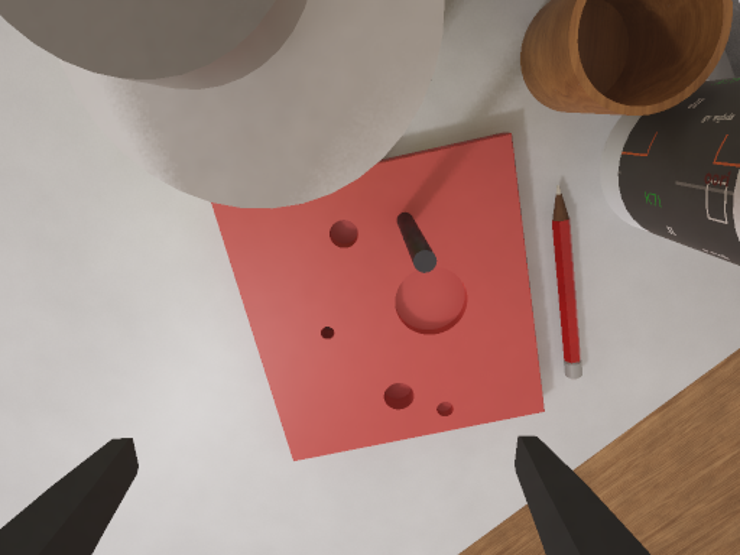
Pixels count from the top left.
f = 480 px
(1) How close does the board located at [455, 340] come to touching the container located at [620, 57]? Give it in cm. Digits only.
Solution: 1.7
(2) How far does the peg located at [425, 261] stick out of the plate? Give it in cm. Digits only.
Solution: 6.1
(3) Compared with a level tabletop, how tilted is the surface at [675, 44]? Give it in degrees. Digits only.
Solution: 88
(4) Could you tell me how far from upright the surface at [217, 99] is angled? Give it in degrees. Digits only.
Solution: 35
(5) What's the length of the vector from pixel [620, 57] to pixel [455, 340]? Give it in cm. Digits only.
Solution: 13.0
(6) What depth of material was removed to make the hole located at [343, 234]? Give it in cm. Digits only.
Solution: 0.8
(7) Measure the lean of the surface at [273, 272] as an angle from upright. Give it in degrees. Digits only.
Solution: 90
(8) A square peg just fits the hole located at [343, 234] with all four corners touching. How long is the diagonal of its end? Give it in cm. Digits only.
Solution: 1.2
